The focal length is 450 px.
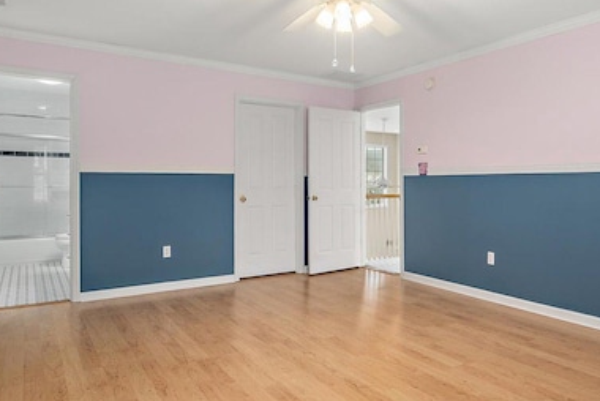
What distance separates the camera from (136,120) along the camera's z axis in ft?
15.6

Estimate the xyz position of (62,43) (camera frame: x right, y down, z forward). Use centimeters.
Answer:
(-216, -147, 445)

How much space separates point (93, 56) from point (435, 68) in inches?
135

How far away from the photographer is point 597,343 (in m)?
2.97

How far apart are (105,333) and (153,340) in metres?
0.45

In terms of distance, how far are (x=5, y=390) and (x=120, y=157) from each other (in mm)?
2465

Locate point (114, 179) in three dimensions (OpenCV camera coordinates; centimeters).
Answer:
(-177, -22, 468)

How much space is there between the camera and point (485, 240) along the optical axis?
418 cm

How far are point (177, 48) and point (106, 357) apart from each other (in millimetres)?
2924

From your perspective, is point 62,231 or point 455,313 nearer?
point 455,313

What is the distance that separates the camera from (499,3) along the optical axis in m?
3.13

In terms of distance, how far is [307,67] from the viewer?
5.14 metres

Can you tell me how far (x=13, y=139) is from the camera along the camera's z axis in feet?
24.0

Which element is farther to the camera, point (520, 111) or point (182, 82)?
point (182, 82)

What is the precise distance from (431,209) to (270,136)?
212 centimetres

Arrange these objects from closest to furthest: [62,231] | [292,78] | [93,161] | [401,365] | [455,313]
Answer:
[401,365]
[455,313]
[93,161]
[292,78]
[62,231]

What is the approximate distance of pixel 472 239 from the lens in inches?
170

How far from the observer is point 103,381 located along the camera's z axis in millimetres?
2764

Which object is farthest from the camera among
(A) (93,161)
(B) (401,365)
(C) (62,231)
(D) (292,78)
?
(C) (62,231)

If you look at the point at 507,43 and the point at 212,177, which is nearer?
the point at 507,43

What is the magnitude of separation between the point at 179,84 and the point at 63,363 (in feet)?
9.59

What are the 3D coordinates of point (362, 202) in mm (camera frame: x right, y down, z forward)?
(845, 24, 5887)

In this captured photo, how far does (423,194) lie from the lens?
4923 mm
